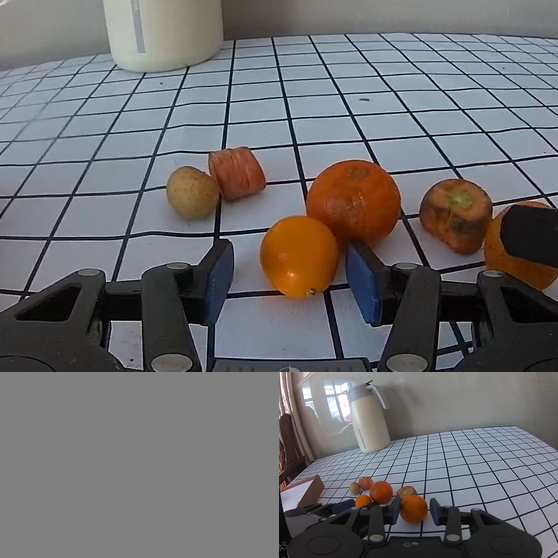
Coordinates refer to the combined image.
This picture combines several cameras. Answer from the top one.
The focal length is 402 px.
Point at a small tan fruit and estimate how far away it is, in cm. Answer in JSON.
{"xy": [192, 192], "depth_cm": 19.2}
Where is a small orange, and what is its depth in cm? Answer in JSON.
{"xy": [299, 255], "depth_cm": 15.0}
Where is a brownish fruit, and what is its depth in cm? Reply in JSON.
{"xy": [455, 215], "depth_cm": 16.9}
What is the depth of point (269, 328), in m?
0.146
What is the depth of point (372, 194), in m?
0.167
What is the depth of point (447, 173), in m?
0.234
